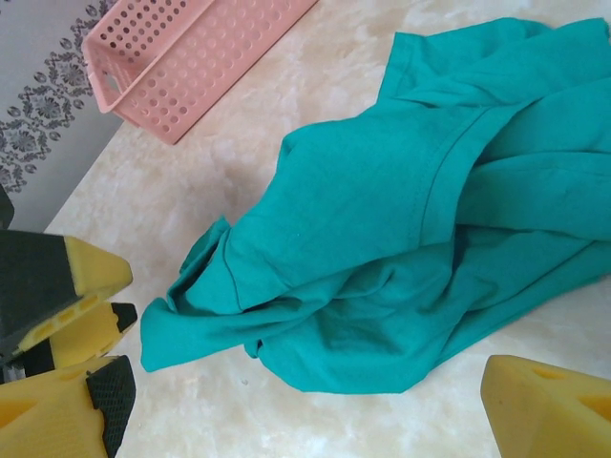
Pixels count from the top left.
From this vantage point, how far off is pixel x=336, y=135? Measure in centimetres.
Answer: Around 20.9 centimetres
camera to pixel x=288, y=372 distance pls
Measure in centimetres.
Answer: Around 22.6 centimetres
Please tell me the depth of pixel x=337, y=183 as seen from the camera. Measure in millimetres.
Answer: Around 203 millimetres
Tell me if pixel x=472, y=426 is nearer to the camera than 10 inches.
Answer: Yep
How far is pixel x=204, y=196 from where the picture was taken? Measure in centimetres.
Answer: Around 37.9 centimetres
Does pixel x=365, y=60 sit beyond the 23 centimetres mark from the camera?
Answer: Yep
